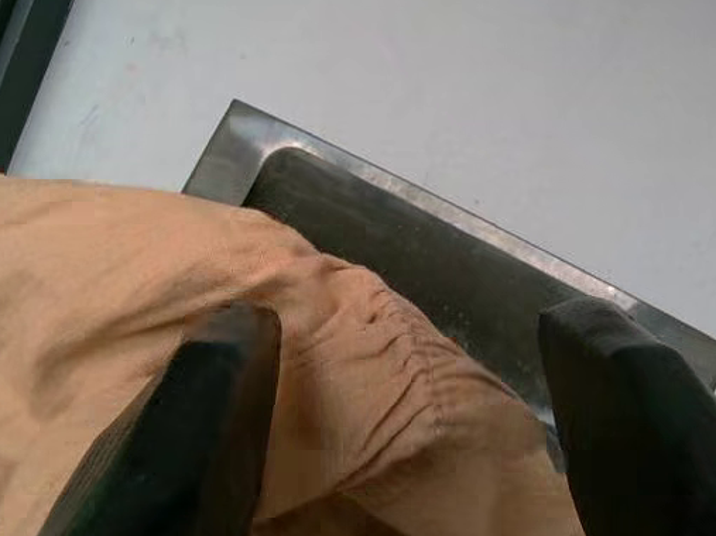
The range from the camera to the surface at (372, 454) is 3.7 inches.
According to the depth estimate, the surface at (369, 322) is 4.1 inches from the camera.
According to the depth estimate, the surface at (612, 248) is 22.9 inches from the camera.
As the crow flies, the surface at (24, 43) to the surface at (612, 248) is 28.2 inches.
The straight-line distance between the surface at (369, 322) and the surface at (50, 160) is 29.9 inches.
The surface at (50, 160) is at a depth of 29.0 inches.
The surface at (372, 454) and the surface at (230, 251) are 1.8 inches apart.
